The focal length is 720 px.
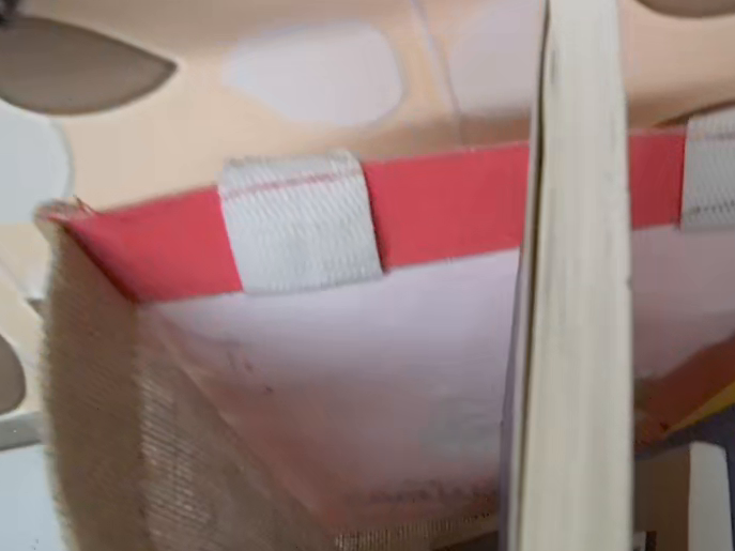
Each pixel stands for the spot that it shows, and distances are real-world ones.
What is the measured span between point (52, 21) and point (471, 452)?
0.822ft

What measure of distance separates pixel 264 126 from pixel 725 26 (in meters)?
0.233

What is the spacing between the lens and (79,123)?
0.391 metres

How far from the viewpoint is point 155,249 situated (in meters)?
0.217

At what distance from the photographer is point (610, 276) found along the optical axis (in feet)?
0.233

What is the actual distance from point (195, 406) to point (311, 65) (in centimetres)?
17.5

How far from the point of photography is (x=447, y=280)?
0.222 metres

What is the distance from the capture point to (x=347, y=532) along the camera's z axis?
0.361 m

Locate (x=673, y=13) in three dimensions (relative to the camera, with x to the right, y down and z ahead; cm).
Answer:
(14.6, -11.7, 31.7)

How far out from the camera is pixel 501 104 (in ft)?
1.183

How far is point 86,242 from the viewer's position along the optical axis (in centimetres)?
21.3

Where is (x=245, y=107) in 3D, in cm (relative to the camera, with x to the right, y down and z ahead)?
(-5.4, -7.7, 37.6)

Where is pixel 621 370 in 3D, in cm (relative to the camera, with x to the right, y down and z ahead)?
(2.5, 0.9, 6.7)

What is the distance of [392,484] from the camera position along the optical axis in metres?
0.328

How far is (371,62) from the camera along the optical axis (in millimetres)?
351

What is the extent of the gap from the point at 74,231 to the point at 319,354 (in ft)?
0.257
